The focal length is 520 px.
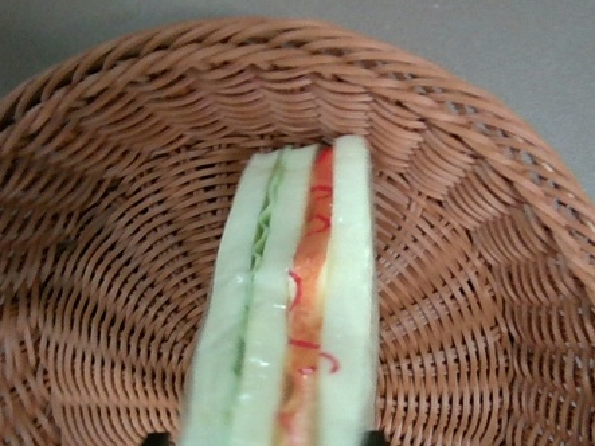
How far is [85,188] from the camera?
0.223 metres

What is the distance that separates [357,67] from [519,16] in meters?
0.089

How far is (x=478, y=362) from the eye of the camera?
0.720ft

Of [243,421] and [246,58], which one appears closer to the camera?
[243,421]

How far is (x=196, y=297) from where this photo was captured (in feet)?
0.762

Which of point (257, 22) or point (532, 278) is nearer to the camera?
point (257, 22)

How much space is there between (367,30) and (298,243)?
4.26 inches

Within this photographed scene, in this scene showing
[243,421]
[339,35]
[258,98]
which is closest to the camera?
[243,421]

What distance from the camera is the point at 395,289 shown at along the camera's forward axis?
0.217 meters

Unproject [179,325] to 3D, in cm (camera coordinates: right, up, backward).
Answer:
(-5.3, -4.7, -23.7)

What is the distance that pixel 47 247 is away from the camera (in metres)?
0.233

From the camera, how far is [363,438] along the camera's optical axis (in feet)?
0.444

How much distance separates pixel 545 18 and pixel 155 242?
189mm

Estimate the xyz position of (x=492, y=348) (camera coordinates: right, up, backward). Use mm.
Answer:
(84, -54, -217)

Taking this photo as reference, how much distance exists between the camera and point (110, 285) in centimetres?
23.5

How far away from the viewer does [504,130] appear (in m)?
0.168

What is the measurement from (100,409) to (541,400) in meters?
0.199

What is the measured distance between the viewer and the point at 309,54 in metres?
0.171

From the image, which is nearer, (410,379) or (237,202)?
(237,202)

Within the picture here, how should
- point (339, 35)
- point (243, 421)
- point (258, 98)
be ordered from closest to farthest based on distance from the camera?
point (243, 421), point (339, 35), point (258, 98)

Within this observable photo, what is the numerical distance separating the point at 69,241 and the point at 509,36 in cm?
20.6

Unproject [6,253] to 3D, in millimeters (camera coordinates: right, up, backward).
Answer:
(-119, -13, -221)

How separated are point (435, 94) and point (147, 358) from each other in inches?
6.63
